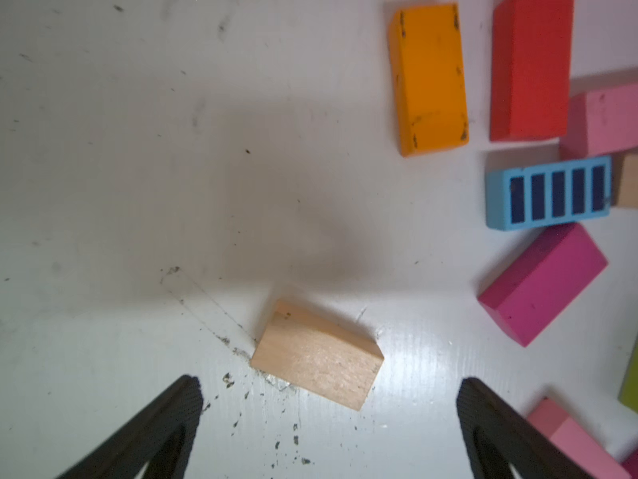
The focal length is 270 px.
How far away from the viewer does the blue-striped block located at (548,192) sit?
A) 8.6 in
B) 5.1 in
B
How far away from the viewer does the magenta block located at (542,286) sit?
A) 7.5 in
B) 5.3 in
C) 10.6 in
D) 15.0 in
B
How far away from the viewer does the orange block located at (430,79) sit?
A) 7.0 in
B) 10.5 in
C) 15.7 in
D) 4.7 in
D
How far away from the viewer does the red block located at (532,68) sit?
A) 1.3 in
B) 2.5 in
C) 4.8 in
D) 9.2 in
C
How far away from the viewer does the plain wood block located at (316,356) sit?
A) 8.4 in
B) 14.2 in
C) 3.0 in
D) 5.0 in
D
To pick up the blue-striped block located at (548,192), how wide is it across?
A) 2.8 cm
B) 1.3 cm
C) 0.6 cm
A
